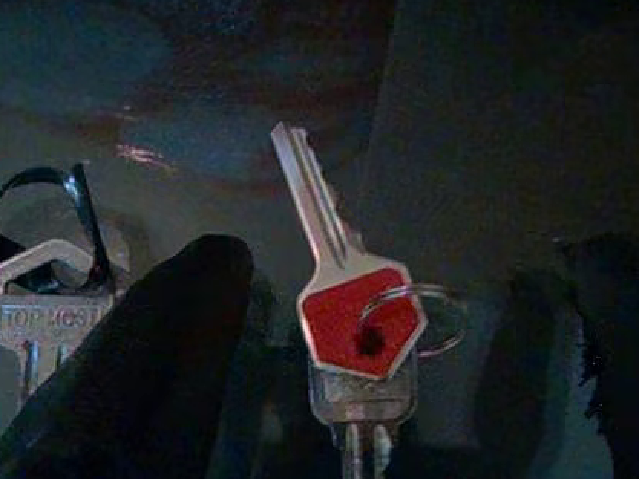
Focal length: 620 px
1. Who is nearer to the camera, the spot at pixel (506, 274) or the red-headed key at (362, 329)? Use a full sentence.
In the depth comparison of the spot at pixel (506, 274) and the red-headed key at (362, 329), the closer one is the red-headed key at (362, 329).
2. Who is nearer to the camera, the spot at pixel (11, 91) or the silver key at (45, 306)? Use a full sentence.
In the depth comparison of the spot at pixel (11, 91) and the silver key at (45, 306), the closer one is the silver key at (45, 306).
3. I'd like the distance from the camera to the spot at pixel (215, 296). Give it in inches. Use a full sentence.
The spot at pixel (215, 296) is at a depth of 3.4 inches.
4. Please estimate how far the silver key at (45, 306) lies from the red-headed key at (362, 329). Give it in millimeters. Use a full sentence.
The distance from the silver key at (45, 306) to the red-headed key at (362, 329) is 55 millimeters.
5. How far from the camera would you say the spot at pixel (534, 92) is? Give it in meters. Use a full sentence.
From the viewpoint of this photo, the spot at pixel (534, 92) is 0.131 meters away.
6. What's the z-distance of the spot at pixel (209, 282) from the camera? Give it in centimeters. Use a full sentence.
The z-distance from the camera to the spot at pixel (209, 282) is 8.9 centimeters.
